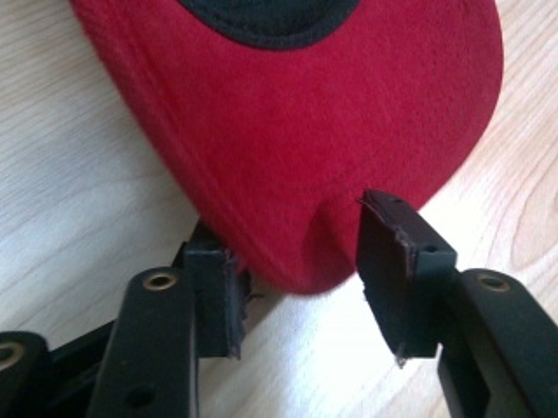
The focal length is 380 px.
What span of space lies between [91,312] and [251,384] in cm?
5.2

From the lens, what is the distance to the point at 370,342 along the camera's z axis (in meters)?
0.131

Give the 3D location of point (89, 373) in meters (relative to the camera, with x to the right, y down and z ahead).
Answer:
(-0.033, 0.028, 0.064)

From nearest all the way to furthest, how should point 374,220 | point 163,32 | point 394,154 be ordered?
point 374,220
point 163,32
point 394,154

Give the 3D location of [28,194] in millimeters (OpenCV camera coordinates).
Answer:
(-76, -5, 112)

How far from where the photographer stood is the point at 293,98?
136mm

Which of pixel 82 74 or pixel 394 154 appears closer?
pixel 82 74

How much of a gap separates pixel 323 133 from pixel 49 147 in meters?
0.091

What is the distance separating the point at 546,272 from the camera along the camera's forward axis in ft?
0.510

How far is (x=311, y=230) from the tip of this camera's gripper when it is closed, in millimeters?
10

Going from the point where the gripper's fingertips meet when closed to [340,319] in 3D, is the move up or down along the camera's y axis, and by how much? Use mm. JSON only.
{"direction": "down", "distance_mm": 31}

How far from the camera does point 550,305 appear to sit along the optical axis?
0.498ft

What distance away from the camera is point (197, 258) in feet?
0.254

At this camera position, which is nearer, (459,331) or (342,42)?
(459,331)

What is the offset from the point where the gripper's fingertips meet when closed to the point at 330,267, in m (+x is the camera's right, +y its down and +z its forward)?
(0.009, 0.012, 0.008)

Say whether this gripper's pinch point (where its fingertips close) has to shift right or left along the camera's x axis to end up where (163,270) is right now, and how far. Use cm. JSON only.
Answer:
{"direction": "left", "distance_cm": 3.0}

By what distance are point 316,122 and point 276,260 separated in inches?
2.21

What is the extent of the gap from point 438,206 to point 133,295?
12.4 cm

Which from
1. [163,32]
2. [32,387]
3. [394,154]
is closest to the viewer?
[32,387]

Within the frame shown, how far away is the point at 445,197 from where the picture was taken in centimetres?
15.4

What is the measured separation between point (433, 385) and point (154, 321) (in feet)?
0.361

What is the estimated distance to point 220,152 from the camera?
11.3cm

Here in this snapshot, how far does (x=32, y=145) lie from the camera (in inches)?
4.57

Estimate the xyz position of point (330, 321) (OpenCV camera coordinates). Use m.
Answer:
(0.017, 0.038, 0.129)

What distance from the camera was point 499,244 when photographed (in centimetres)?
15.4

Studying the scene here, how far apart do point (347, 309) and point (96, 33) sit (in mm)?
112
